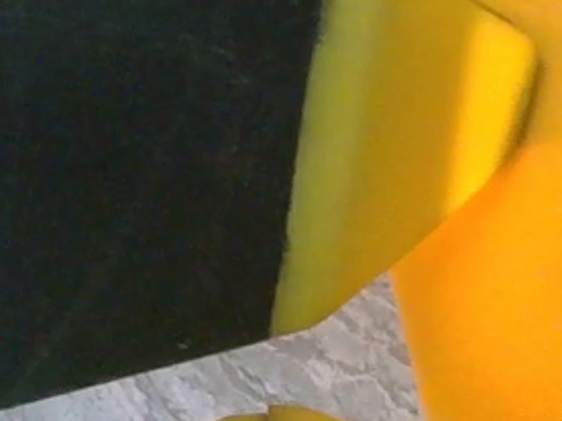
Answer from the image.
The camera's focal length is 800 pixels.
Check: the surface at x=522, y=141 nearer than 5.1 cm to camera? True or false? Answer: false
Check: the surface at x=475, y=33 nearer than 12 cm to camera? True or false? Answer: true
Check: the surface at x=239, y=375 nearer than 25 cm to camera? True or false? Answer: true
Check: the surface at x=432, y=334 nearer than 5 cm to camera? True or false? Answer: false
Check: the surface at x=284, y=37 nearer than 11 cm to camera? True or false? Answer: true
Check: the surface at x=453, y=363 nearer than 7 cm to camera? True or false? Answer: false
